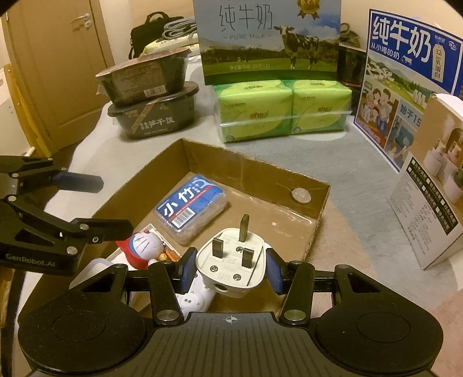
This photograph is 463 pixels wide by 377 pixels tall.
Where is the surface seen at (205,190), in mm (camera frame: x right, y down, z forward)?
(-31, -12, 265)

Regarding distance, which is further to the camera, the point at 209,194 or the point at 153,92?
the point at 153,92

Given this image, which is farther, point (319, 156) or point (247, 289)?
point (319, 156)

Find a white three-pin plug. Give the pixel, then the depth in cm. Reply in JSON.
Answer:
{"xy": [232, 261], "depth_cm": 12.8}

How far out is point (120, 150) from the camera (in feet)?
1.362

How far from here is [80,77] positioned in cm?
112.8

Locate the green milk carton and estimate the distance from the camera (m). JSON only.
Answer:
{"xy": [269, 41], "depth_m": 0.301}

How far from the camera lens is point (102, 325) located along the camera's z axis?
0.149ft

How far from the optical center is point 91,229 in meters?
0.125

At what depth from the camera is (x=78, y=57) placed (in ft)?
3.293

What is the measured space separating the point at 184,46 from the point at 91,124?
1134 mm

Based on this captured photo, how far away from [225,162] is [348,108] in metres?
0.281

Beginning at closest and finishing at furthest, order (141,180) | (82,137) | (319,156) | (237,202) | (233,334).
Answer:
(233,334)
(141,180)
(237,202)
(319,156)
(82,137)

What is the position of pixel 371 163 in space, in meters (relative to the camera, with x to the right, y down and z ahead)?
(0.251, -0.066, 0.327)

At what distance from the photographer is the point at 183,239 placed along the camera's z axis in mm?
246

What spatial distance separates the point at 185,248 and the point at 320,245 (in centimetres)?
16.1

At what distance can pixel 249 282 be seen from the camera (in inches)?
4.66

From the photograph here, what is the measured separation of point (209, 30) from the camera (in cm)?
28.0

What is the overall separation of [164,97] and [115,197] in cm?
24.8
